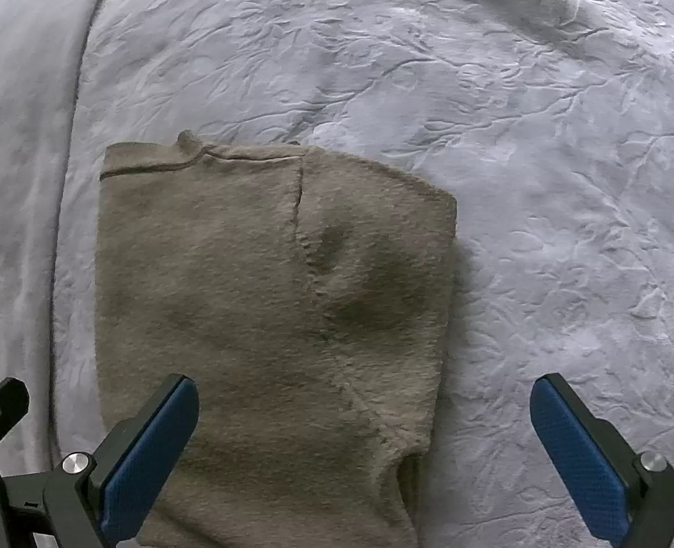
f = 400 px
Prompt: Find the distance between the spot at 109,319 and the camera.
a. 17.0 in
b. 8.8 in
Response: b

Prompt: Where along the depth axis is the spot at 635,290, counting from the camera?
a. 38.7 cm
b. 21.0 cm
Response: b

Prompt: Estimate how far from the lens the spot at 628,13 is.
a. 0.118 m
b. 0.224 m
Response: b

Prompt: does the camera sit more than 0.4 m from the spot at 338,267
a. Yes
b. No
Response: b

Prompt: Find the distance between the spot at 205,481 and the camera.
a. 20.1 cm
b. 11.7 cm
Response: a

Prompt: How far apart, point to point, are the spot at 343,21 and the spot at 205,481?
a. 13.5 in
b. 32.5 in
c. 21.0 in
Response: a

